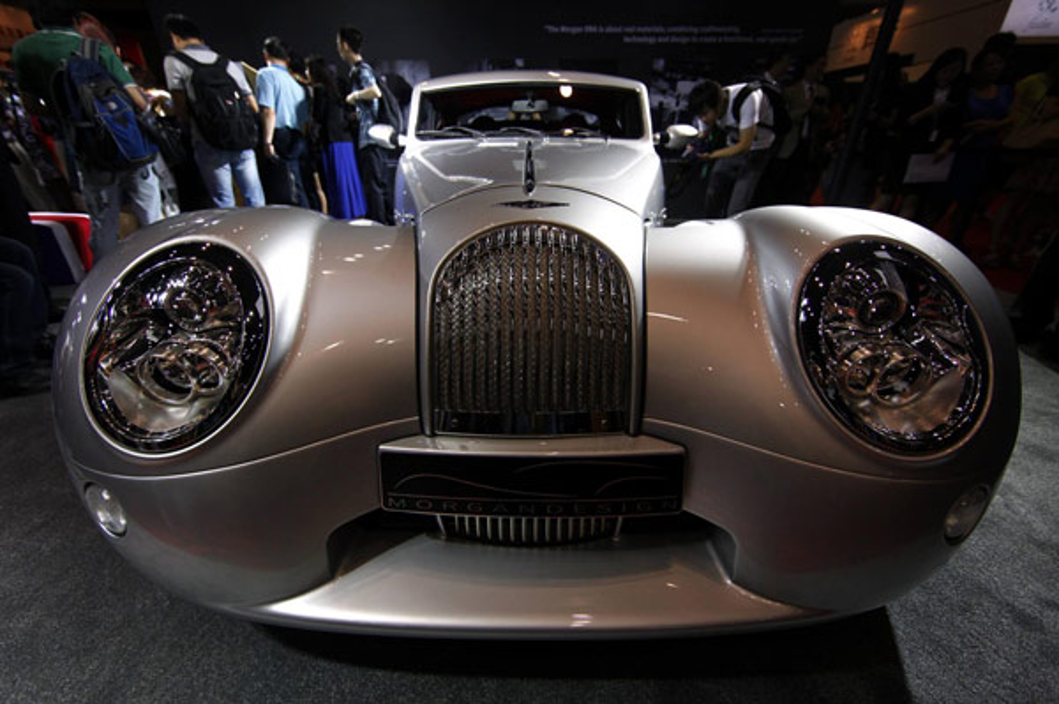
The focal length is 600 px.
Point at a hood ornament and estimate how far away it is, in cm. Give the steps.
Location: (532, 205)
Opposite edges: (496, 205), (569, 205)
Span in pixels = 569 - 496 = 73 px
Actual span ≈ 15.0 cm
Depth = focal length × actual span / span in pixels = 600 × 15.0 / 73 = 123.3 cm
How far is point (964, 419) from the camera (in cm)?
99.4
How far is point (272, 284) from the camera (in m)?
1.067
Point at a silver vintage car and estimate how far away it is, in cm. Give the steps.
Location: (535, 390)
Opposite edges: (55, 390), (1015, 397)
Span in pixels = √((1015 - 55)² + (397 - 390)²) = 960 px
Actual span ≈ 168.9 cm
Depth = focal length × actual span / span in pixels = 600 × 168.9 / 960 = 105.6 cm
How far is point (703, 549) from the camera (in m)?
1.099
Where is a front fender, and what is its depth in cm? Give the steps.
Location: (307, 339)
Opposite edges: (57, 406), (413, 293)
Span in pixels = √((413 - 57)² + (406 - 293)²) = 374 px
Actual span ≈ 65.9 cm
Depth = focal length × actual span / span in pixels = 600 × 65.9 / 374 = 105.7 cm
